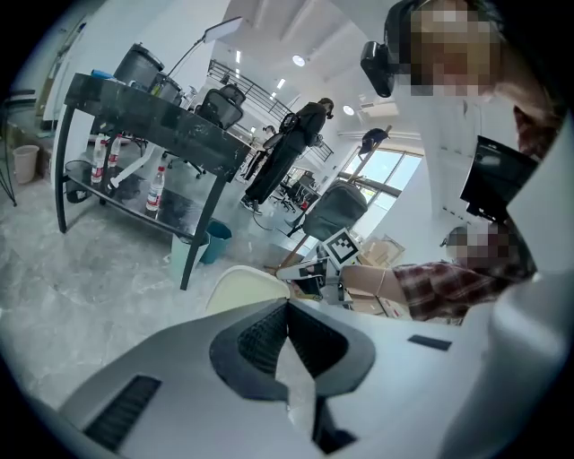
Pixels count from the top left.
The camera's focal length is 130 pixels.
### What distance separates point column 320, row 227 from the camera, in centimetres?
90.8 centimetres

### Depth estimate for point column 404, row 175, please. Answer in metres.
3.677 metres

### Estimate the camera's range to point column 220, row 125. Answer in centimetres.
127.3 centimetres

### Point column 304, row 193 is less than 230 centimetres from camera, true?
no

